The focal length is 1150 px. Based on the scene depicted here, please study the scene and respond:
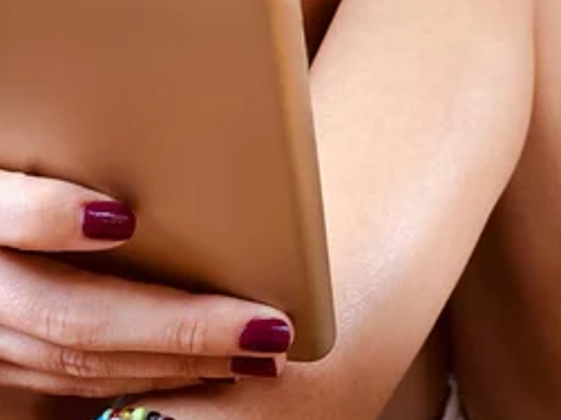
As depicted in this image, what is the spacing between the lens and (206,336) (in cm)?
34

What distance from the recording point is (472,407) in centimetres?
70

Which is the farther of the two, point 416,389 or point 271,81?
point 416,389

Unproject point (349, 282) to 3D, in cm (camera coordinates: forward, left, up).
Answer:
(39, -2, -2)

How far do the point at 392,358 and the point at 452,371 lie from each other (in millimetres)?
333

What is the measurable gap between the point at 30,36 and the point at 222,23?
56 millimetres

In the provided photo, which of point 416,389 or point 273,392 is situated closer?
point 273,392

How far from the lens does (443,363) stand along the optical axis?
720 millimetres

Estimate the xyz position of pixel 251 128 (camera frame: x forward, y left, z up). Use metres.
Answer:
(0.28, 0.01, 0.02)

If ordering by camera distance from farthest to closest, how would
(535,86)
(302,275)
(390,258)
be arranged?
1. (535,86)
2. (390,258)
3. (302,275)

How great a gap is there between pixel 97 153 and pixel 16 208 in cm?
4

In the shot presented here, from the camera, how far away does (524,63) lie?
474 mm

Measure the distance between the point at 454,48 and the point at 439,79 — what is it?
18 mm

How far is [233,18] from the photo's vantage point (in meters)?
0.25

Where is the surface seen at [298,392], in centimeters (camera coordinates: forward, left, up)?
(38, -1, -6)

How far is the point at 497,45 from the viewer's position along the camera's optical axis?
456mm

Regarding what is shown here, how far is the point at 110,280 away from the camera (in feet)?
1.18

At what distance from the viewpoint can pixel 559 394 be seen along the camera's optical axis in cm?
63

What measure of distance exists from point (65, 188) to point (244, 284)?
6cm

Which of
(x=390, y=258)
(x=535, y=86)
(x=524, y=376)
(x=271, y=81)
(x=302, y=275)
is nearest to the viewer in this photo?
(x=271, y=81)

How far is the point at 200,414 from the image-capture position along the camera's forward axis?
370mm

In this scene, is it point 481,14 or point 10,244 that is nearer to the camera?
point 10,244

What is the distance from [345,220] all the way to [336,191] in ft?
0.04
